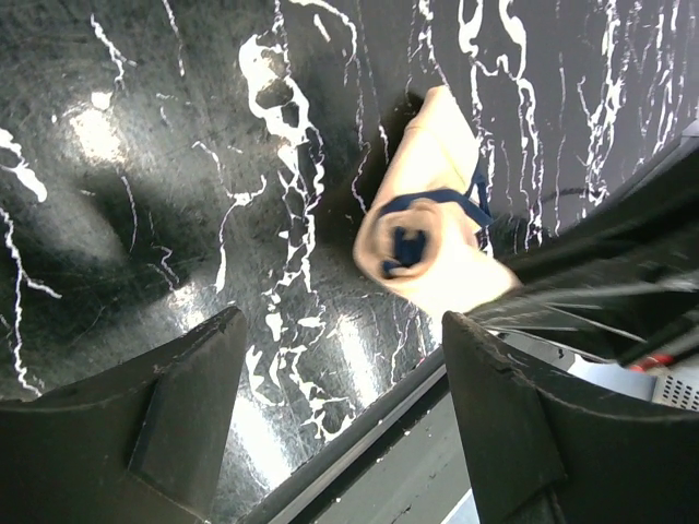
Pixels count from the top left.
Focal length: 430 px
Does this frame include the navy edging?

yes

